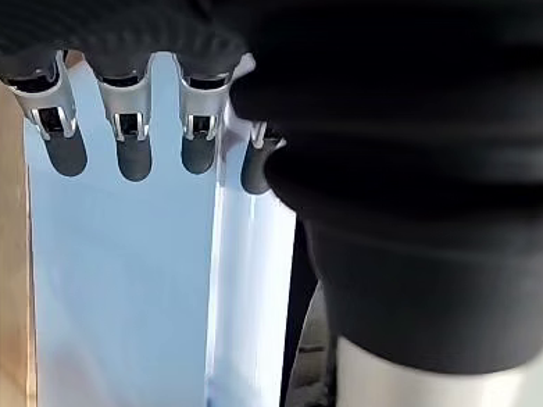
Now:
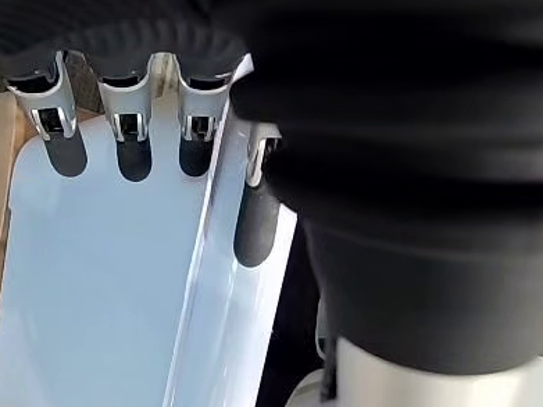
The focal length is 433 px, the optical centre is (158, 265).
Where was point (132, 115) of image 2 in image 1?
on the gripper
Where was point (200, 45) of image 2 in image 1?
on the gripper
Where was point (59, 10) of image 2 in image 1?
on the gripper
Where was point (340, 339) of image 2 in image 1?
on the gripper
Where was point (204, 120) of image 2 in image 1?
on the gripper
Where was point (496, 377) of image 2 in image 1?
on the gripper
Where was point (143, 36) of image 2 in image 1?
on the gripper
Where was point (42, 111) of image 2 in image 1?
on the gripper
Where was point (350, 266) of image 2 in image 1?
on the gripper
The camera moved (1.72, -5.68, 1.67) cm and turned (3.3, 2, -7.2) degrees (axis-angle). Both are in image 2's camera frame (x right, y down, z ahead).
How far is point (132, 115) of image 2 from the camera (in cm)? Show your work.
Same point in image 1: it moves with the camera, so can't triangulate
Estimated depth ≈ 14.8 cm
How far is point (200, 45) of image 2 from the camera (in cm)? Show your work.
Same point in image 1: it moves with the camera, so can't triangulate
Estimated depth ≈ 8.2 cm
